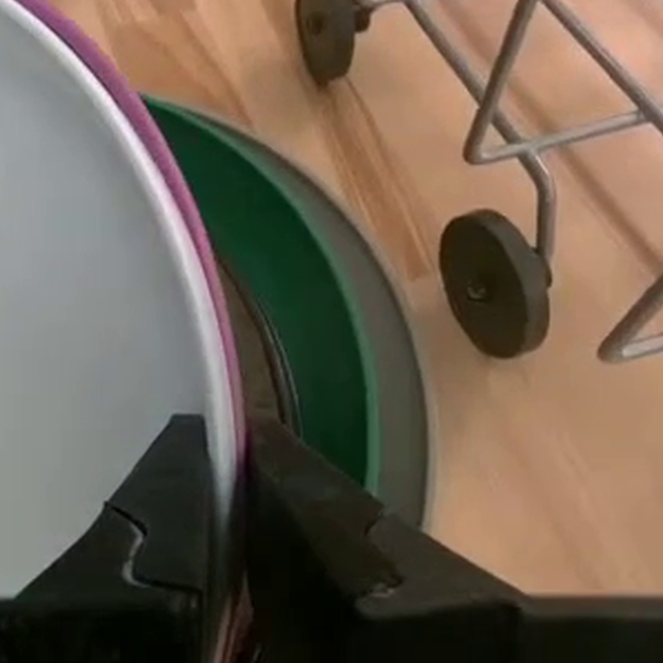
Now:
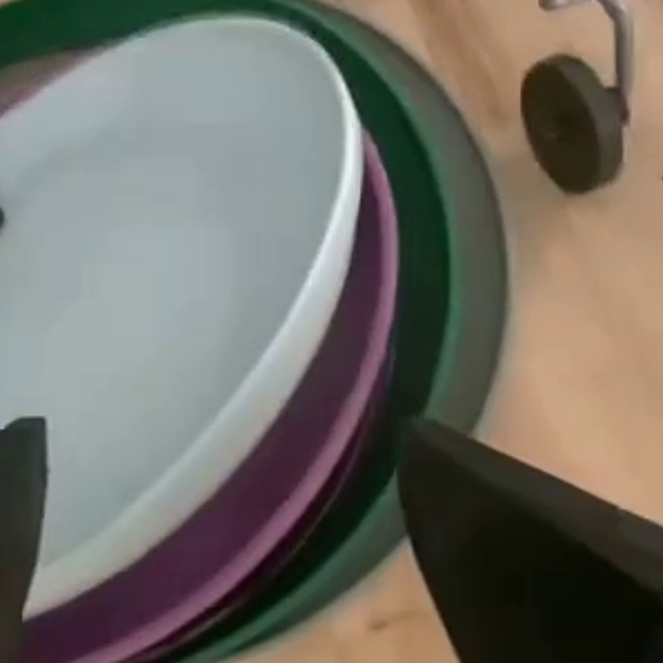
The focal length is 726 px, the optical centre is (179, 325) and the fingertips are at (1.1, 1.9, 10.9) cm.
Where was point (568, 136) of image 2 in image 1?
[492, 297]
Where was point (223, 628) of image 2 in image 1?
out of view
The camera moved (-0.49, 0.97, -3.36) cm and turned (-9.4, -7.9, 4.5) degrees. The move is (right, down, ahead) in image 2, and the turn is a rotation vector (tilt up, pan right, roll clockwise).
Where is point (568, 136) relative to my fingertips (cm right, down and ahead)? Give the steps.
Match in image 1: (492, 297)
Lens distortion: small
Without the rotation = (492, 297) rotated by (9.4, 7.9, -4.5) degrees = (620, 138)
Disparity in x = 620 - 568 = 52 px
Pixels from centre = 620 - 179 = 441 px
Depth = (focal length * move right - pixels from centre * move ahead) / disparity = (726 * (-0.49) - 441 * (-3.36)) / 52 = (-355.74 - (-1481.76)) / 52 = 1126.02 / 52 = 21.7 cm
Right of the camera = (x - centre x) * depth / focal length = (568 - 179) * 21.7 / 726 = 11.6 cm
Down from the camera = (y - centre y) * depth / focal length = (136 - 325) * 21.7 / 726 = -5.6 cm
From the fingertips = (right, down, depth) - fingertips = (11.6, -5.6, 21.7) - (1.1, 1.9, 10.9) = (10.5, -7.5, 10.8) cm
Between the fingers? no
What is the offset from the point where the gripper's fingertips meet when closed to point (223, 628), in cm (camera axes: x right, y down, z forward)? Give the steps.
Match in image 1: out of view, so can't triangulate
Depth by eye: about 18.1 cm
Right of the camera = (x - centre x) * depth / focal length = (223 - 179) * 18.1 / 726 = 1.1 cm
Down from the camera = (y - centre y) * depth / focal length = (628 - 325) * 18.1 / 726 = 7.6 cm
From the fingertips = (right, down, depth) - fingertips = (1.1, 7.6, 18.1) - (1.1, 1.9, 10.9) = (0.0, 5.7, 7.2) cm
Between the fingers? no
